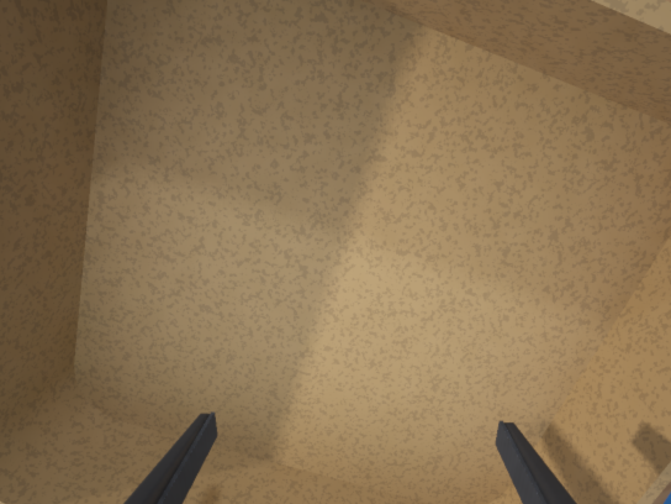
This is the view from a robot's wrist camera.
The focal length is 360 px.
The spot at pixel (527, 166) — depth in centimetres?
14.5 cm.
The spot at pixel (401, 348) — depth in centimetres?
16.9 cm.
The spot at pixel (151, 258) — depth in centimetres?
16.5 cm.
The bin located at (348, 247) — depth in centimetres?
15.8 cm.
